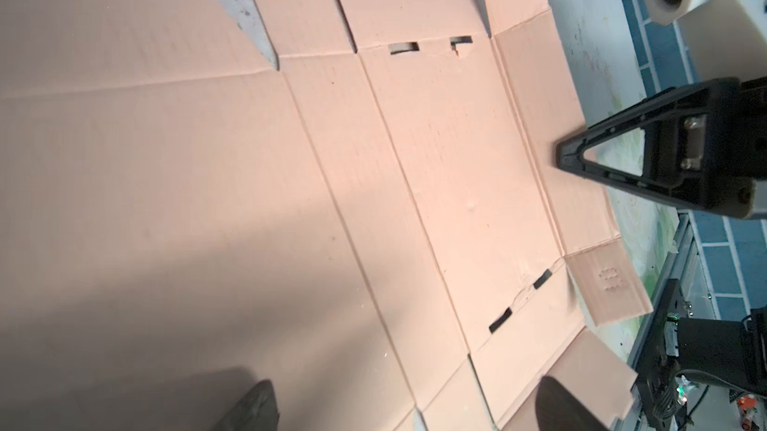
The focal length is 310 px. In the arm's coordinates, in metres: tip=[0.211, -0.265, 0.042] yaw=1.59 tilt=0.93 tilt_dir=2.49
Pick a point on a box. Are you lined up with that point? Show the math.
Box: at (327, 226)
Spot straight below the gripper: (344, 371)
Offset right in the image: about -0.010 m
Offset up in the image: about 0.051 m
Image right, in the arm's axes = (cos(yaw), sin(yaw)) = (cos(1.59), sin(1.59)) = (-0.019, 1.000)
Image up, in the arm's axes = (-sin(yaw), cos(yaw)) = (-1.000, -0.019)
Move = offset right * image right + offset up * image up = -0.010 * (-0.019, 1.000) + 0.051 * (-1.000, -0.019) = (-0.051, -0.011) m
Target = tip + move = (0.211, -0.265) + (-0.051, -0.011) = (0.160, -0.276) m
Length of the move = sqrt((-0.051)^2 + (-0.011)^2) = 0.052 m
Lined up (within 0.02 m)? 0.052 >= 0.02, so no
